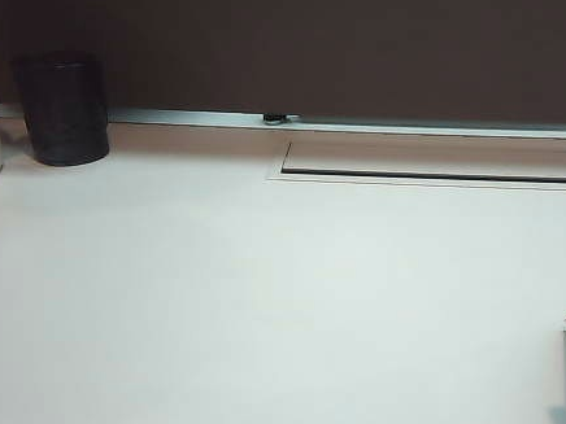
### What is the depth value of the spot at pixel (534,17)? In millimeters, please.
Approximately 591 millimeters

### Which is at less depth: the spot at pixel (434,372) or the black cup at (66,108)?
The spot at pixel (434,372)

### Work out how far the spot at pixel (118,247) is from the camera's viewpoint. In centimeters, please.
Approximately 46.6 centimeters

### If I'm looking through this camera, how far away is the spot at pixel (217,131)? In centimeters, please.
Approximately 69.2 centimeters

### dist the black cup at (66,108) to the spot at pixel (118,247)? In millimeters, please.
Approximately 192 millimeters

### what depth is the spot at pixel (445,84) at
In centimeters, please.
Approximately 64.4 centimeters

